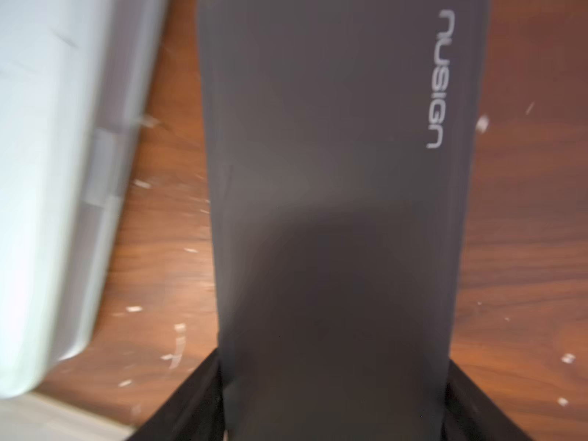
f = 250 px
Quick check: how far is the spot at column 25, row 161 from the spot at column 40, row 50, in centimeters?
Around 3.4 cm

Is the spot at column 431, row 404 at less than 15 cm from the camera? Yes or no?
Yes

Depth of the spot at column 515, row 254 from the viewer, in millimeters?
Around 105 mm

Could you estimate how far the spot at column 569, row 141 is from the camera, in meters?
Around 0.094 m

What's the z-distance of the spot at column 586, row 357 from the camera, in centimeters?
Around 11.0 cm

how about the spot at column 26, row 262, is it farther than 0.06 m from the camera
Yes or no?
Yes

